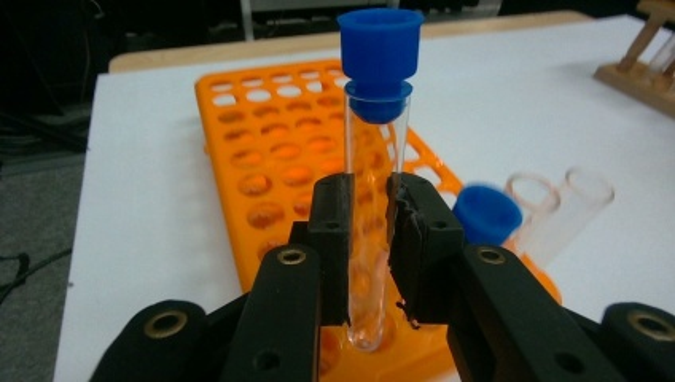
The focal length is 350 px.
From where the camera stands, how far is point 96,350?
163 mm

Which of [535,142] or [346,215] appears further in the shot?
[535,142]

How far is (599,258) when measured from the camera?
0.720 feet

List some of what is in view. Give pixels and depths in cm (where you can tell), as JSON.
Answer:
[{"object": "blue cap", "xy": [381, 48], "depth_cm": 5.6}, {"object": "orange rack", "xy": [271, 150], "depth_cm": 20.3}, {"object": "clear test tube", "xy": [374, 144]}]

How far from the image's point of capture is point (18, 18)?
1010mm

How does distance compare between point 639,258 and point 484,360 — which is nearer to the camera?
point 484,360

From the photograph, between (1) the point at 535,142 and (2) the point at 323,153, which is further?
(1) the point at 535,142

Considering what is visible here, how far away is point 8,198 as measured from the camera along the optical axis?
3.442 feet

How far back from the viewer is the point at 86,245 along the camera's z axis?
0.20m

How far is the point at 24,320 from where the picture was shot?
2.635ft

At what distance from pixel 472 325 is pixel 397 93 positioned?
0.157 feet

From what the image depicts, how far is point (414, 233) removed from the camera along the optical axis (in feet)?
0.26

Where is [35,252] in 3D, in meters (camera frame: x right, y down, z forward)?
(-0.817, 0.164, 0.929)

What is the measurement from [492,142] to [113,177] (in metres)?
0.30

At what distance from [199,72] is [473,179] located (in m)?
0.29

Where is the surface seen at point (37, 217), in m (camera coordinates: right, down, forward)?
(-0.883, 0.075, 1.008)

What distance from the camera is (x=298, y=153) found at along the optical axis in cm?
20.3

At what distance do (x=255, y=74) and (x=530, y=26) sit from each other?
54.1cm
